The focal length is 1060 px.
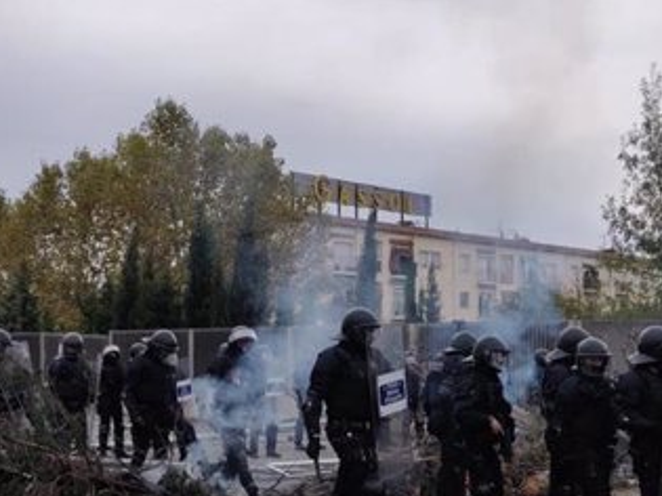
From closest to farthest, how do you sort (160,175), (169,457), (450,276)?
(169,457), (160,175), (450,276)

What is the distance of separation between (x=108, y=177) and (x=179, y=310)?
1045 centimetres

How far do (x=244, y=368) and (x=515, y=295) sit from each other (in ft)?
68.0

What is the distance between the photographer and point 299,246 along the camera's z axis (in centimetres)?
3919

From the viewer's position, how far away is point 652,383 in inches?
341

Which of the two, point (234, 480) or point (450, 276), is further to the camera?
point (450, 276)

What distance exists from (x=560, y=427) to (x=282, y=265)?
29772mm

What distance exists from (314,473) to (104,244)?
1164 inches

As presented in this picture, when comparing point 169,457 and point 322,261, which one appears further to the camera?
point 322,261

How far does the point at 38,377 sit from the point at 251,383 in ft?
15.8

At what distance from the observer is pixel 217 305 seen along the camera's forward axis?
102ft

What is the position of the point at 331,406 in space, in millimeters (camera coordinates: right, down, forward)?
(-2, 1223, 8133)

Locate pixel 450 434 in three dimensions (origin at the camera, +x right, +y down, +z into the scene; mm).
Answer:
(1057, 1653, 9434)

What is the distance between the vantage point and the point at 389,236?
60.4m

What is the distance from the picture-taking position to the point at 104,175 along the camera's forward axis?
39918mm

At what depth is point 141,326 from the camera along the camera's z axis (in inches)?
1205

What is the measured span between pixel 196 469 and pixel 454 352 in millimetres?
2907

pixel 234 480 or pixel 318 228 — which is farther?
pixel 318 228

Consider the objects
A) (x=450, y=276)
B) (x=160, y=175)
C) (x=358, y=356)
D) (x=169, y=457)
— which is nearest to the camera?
(x=358, y=356)

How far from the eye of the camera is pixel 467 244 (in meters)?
67.6

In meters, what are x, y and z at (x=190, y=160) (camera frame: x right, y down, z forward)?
(-5.26, -3.23, 39.60)

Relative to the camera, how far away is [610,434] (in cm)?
861

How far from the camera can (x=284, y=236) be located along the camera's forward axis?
38.6 m
